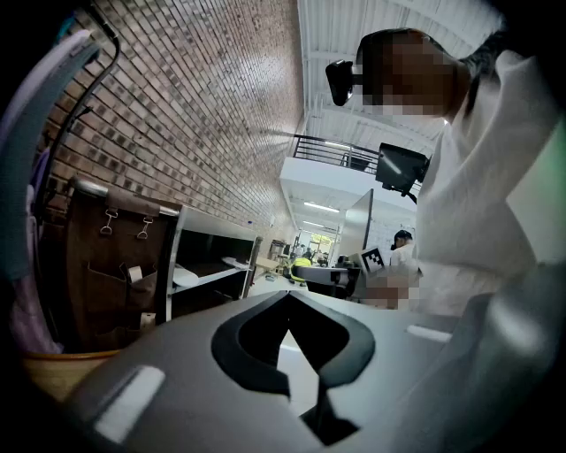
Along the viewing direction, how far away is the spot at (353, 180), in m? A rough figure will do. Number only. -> 2.62
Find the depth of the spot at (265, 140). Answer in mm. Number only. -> 1786
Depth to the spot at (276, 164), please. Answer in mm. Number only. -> 2487
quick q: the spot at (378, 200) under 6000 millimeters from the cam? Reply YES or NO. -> YES
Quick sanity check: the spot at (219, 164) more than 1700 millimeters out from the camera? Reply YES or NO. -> NO
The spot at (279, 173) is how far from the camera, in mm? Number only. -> 2871
